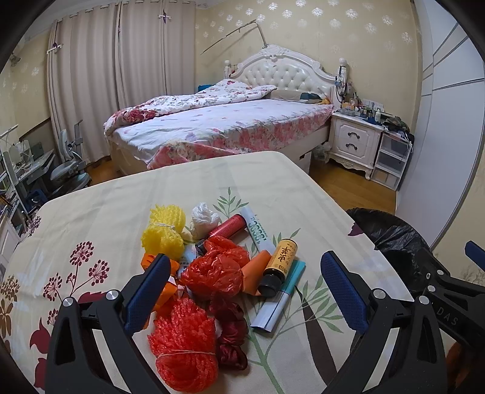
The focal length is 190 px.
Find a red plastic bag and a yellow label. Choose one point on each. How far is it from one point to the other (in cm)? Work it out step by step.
Red plastic bag: at (224, 246), depth ≈ 19.4 cm
Yellow label: at (283, 256), depth ≈ 18.6 cm
Offset across the image ≈ 6.3 cm
Depth offset = 19.4 − 18.6 = 0.8 cm
Straight-line distance = √(offset across the image² + depth offset²) = √(6.3² + 0.8²) = 6.4 cm
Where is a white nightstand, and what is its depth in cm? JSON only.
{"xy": [354, 138], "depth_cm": 149.1}
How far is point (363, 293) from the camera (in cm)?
6.7
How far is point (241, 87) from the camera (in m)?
2.148
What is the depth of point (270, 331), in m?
0.137
